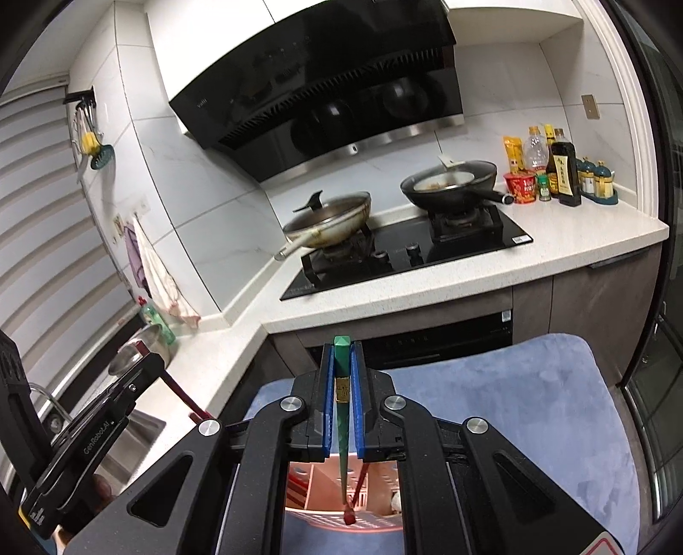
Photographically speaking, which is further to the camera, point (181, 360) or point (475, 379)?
point (181, 360)

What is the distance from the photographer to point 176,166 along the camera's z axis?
0.666 metres

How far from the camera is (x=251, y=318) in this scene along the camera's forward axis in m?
0.792

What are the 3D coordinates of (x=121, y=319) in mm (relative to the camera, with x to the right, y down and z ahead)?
(-901, 133, 791)

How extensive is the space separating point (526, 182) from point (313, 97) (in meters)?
0.788

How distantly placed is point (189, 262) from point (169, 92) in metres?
0.626

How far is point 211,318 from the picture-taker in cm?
78.4

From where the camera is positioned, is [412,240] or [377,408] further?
[412,240]

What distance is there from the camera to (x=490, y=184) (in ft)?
2.057

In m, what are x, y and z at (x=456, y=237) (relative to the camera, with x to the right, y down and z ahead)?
(0.331, -0.146, 0.717)

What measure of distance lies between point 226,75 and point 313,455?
907mm

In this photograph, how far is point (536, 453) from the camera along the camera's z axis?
229mm

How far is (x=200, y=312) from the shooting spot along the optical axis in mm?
796

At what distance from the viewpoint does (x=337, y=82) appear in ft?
2.094

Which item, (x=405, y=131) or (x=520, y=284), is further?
(x=405, y=131)

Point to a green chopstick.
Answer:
(342, 431)

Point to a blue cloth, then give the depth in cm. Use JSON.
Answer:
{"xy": [525, 401], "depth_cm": 30.3}

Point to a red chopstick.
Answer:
(357,495)

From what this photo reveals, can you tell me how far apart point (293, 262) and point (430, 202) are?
2.028ft

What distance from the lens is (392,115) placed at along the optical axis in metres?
0.784
